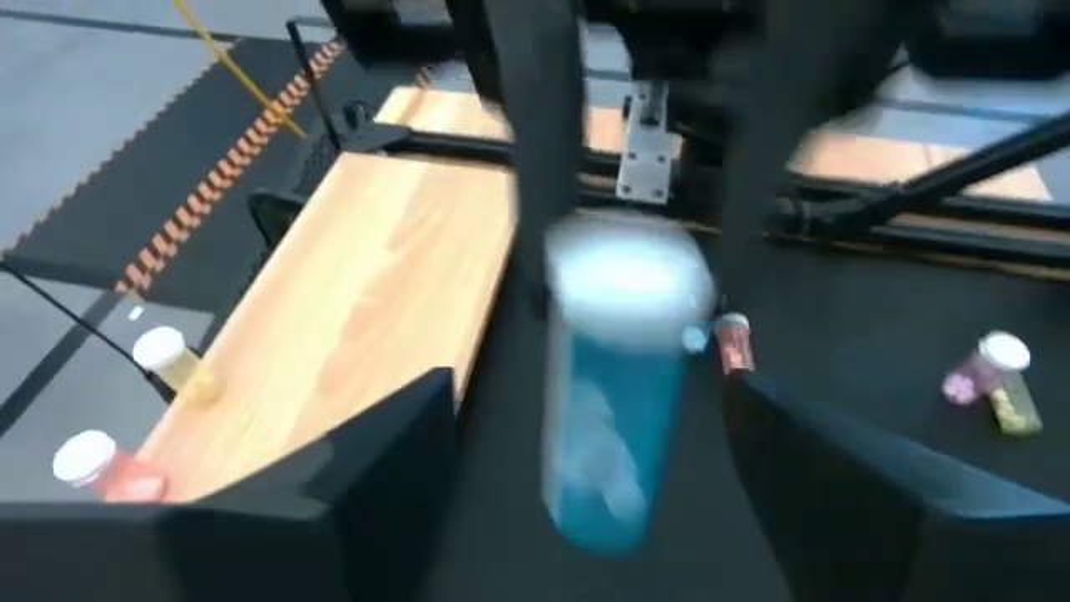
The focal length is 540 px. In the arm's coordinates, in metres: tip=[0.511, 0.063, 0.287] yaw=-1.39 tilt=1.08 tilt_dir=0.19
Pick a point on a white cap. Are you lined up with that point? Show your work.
White cap: at (84, 459)
Where the gripper would land if lowered straight down: (588, 400)
Offset right in the picture ≈ -0.256 m
Offset up in the picture ≈ 0.071 m (as if seen from straight overhead; perspective puts the point's pixel below the landing spot)
Picture right, in the arm's axes = (cos(yaw), sin(yaw)) = (cos(-1.39), sin(-1.39)) = (0.180, -0.984)
Picture up, in the arm's axes = (-sin(yaw), cos(yaw)) = (0.984, 0.180)
Move = offset right × picture right + offset up × picture up = -0.256 × (0.180, -0.984) + 0.071 × (0.984, 0.180) = (0.024, 0.265) m
Goal = tip + move = (0.511, 0.063) + (0.024, 0.265) = (0.535, 0.328) m
Length of the move = √(0.024² + 0.265²) = 0.266 m
Lined up (within 0.02 m)? 0.266 ≥ 0.02, so no
